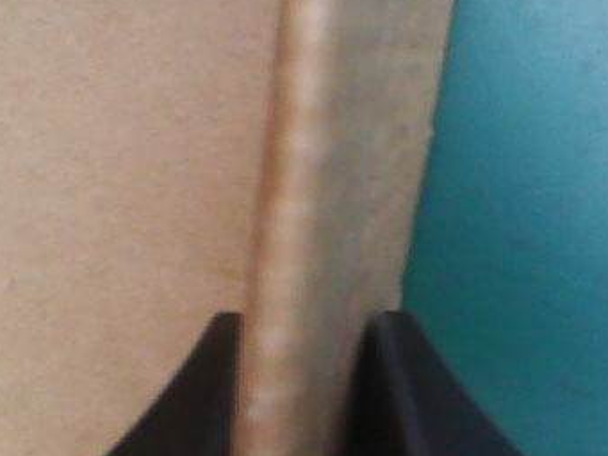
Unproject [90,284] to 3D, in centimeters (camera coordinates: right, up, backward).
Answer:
(-4.5, -1.2, -18.9)

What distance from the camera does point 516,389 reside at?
0.549 feet

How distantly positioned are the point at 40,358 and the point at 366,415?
103 millimetres

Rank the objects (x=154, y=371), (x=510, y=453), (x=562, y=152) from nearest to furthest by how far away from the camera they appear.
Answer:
(x=510, y=453), (x=562, y=152), (x=154, y=371)

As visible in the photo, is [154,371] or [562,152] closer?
[562,152]

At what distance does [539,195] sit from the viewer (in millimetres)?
161

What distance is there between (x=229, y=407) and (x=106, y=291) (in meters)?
0.101

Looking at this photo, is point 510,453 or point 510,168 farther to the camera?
point 510,168

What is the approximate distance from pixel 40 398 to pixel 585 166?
0.123m

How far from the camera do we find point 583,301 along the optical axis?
162 millimetres

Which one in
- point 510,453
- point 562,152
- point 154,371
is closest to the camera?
point 510,453

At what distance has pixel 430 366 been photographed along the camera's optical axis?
0.339 feet

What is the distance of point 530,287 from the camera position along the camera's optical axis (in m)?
0.164

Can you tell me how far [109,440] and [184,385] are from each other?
10.1cm

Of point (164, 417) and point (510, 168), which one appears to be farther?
point (510, 168)

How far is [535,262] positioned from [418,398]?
0.242ft

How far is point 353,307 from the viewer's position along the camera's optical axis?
10.8 cm

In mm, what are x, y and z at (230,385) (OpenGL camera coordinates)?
(-8, -17, -98)

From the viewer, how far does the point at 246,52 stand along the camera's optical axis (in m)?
0.172

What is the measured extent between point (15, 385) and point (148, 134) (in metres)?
0.063

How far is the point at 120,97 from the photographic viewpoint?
0.181 meters

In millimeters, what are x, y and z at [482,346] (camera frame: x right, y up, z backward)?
(33, -22, -168)

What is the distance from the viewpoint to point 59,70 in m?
0.183
